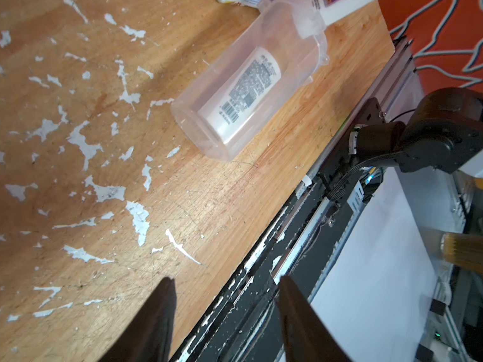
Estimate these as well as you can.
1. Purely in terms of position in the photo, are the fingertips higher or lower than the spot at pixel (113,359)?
Higher.
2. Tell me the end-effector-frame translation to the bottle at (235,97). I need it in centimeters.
Right: 0.7 cm; up: 5.5 cm; forward: 12.7 cm.
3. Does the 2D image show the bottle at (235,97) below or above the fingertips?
Above.
